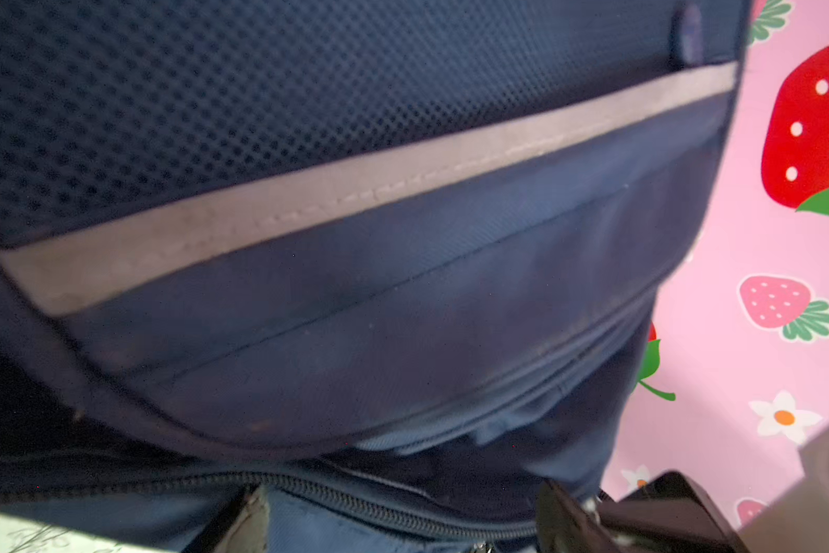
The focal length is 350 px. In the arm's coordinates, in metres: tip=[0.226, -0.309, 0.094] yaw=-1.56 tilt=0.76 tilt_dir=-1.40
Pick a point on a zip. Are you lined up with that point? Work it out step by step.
Zip: at (299, 487)
Going straight down, the gripper lands at: (361, 459)
Offset right in the picture: about -0.020 m
Offset up in the picture: about 0.004 m
Picture right, in the arm's axes = (cos(yaw), sin(yaw)) = (cos(-1.56), sin(-1.56)) = (0.011, -1.000)
Picture up, in the arm's axes = (-sin(yaw), cos(yaw)) = (1.000, 0.011)
Move = offset right * picture right + offset up * picture up = -0.020 * (0.011, -1.000) + 0.004 * (1.000, 0.011) = (0.004, 0.020) m
Target = tip + move = (0.226, -0.309) + (0.004, 0.020) = (0.230, -0.289) m
Distance to move = sqrt(0.004^2 + 0.020^2) = 0.02040 m
Lined up (within 0.02 m)? 0.02040 >= 0.02, so no
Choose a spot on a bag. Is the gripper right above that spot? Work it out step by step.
Bag: at (173, 129)
Going straight down, the gripper lands at: (361, 459)
Offset right in the picture: about -0.034 m
Offset up in the picture: about 0.083 m
Picture right, in the arm's axes = (cos(yaw), sin(yaw)) = (cos(-1.56), sin(-1.56)) = (0.011, -1.000)
Picture up, in the arm's axes = (-sin(yaw), cos(yaw)) = (1.000, 0.011)
Move = offset right * picture right + offset up * picture up = -0.034 * (0.011, -1.000) + 0.083 * (1.000, 0.011) = (0.083, 0.035) m
Target = tip + move = (0.226, -0.309) + (0.083, 0.035) = (0.309, -0.274) m
Distance to move = sqrt(0.083^2 + 0.035^2) = 0.090 m
Lined up (within 0.02 m)? 0.090 >= 0.02, so no
